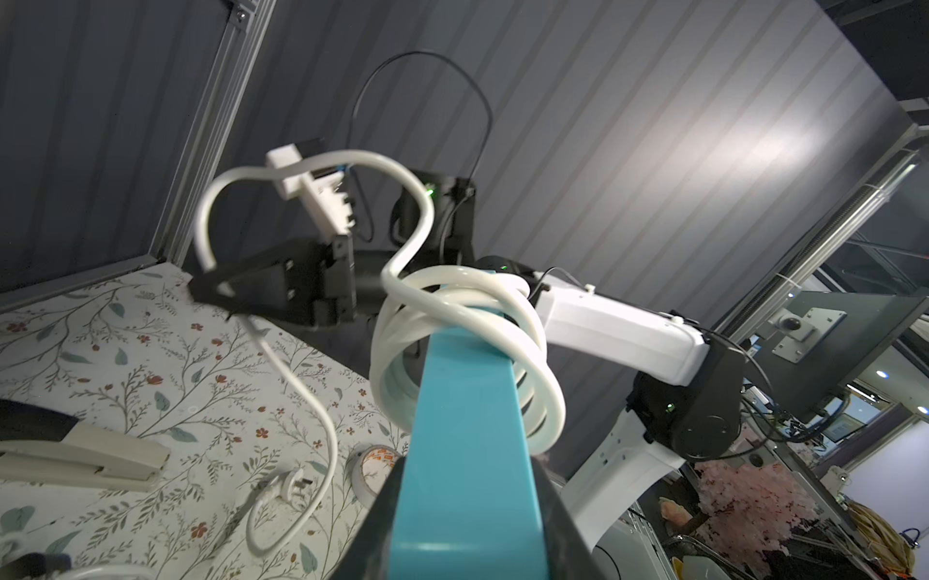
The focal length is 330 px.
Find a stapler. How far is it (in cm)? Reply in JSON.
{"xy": [88, 450], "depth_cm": 30.4}
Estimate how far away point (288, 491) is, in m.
0.42
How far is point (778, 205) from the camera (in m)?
0.60
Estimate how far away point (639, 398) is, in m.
0.39
